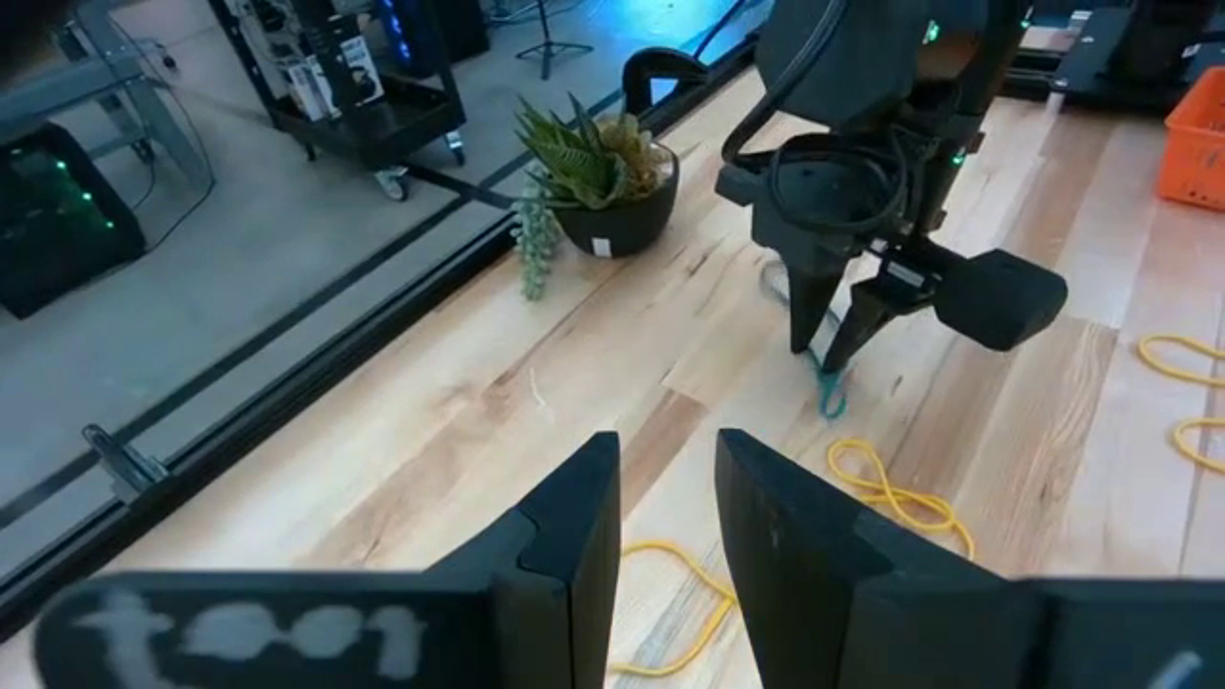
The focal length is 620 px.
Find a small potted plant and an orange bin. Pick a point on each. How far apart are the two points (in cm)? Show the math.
Small potted plant: at (598, 200), depth ~ 42.1 cm
Orange bin: at (1193, 165), depth ~ 42.2 cm
Difference across the image ~ 41.0 cm
Depth difference = 42.2 - 42.1 = 0.1 cm
Total distance = sqrt(difference across the image**2 + depth difference**2) = sqrt(41.0**2 + 0.1**2) = 41.0 cm
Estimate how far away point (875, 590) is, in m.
0.06
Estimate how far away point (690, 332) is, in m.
0.41
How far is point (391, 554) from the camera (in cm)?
32.4
